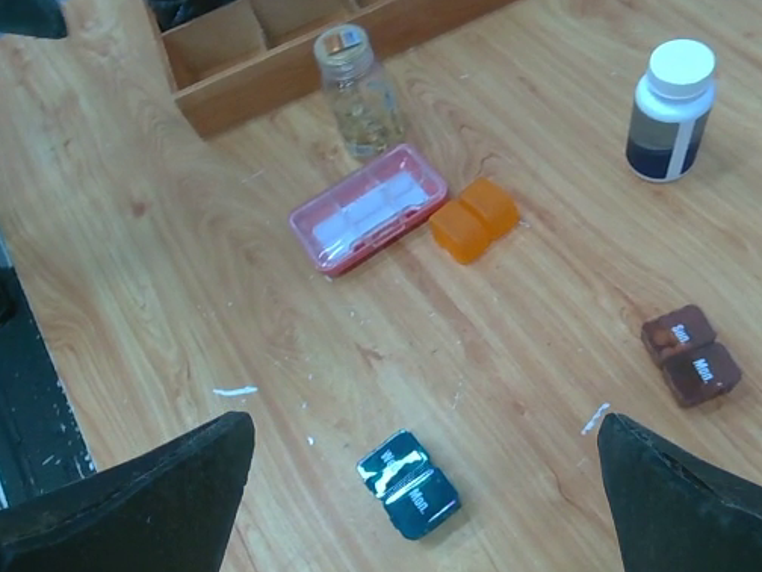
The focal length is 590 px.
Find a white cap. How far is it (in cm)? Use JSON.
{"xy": [681, 64], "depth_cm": 36.3}
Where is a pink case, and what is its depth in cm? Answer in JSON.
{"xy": [387, 197], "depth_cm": 45.6}
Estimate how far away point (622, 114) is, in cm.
46.5
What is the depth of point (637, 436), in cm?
12.4
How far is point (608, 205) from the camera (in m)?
0.43
